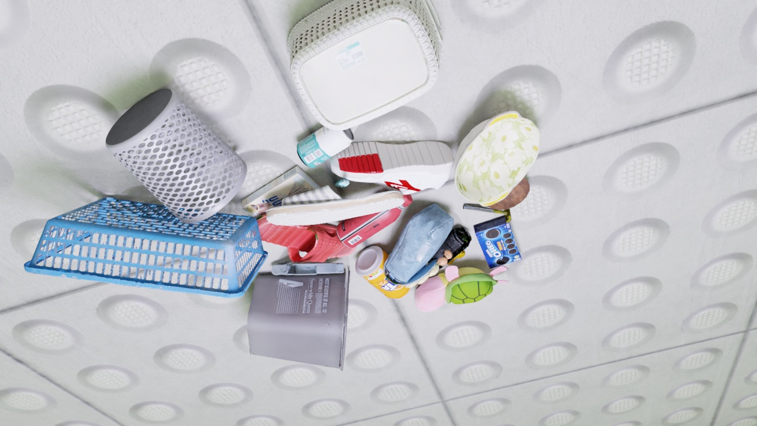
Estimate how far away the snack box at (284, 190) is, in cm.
110.9
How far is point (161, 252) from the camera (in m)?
0.95
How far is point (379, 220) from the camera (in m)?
1.12
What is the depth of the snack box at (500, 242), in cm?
128.0
